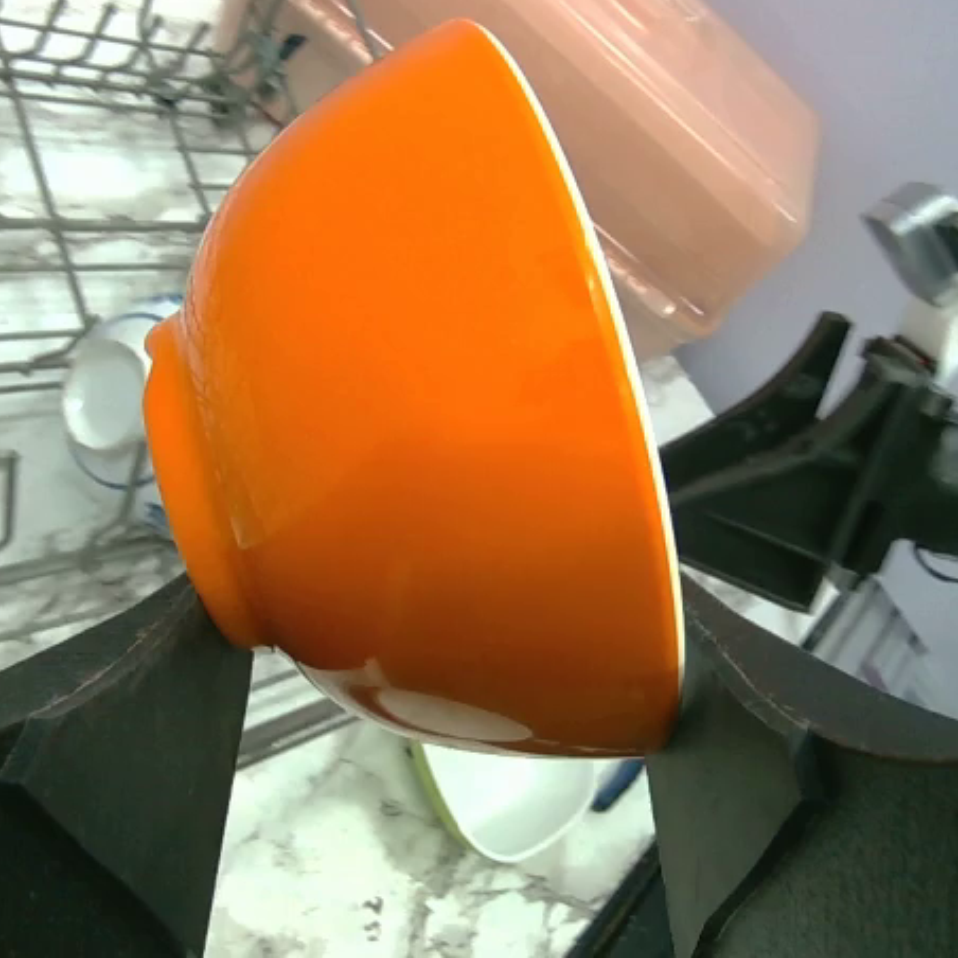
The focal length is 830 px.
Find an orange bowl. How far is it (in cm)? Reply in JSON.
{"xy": [401, 444], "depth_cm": 9.0}
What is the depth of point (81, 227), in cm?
49.4
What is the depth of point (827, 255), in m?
0.704
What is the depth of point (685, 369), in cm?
82.3
